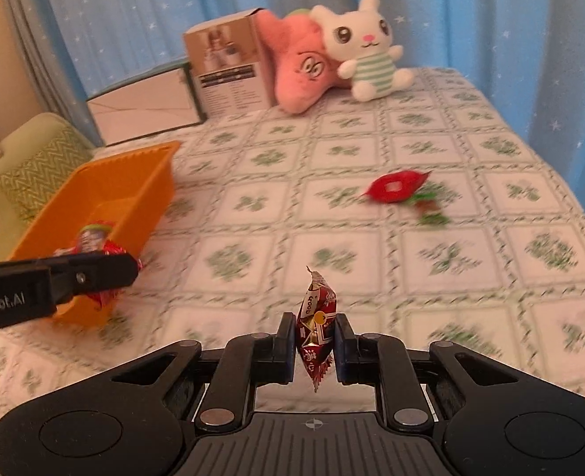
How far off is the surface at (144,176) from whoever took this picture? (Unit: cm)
43 cm.
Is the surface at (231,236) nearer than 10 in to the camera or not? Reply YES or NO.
NO.
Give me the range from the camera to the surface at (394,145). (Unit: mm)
390 mm.
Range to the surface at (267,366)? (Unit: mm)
87 mm.
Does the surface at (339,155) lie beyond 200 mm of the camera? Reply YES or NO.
YES.
